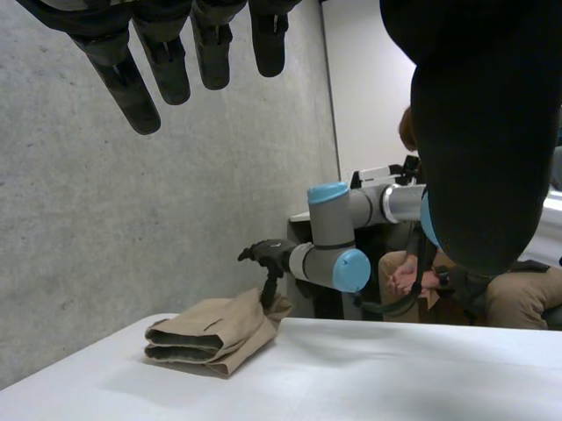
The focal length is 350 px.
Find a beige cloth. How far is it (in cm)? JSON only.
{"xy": [221, 331], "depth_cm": 56.2}
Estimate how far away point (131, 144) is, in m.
0.920
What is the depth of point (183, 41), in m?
1.152
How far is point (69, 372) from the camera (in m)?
0.643
